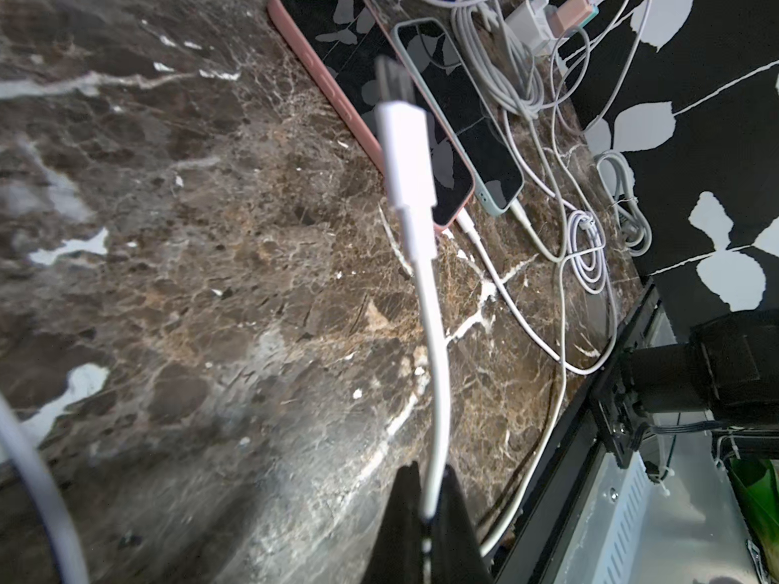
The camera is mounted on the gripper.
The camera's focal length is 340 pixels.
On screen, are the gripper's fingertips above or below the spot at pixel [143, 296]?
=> below
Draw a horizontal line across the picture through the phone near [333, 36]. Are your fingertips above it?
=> no
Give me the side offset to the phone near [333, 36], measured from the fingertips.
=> left: 0.052 m
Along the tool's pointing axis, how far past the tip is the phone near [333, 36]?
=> 0.167 m
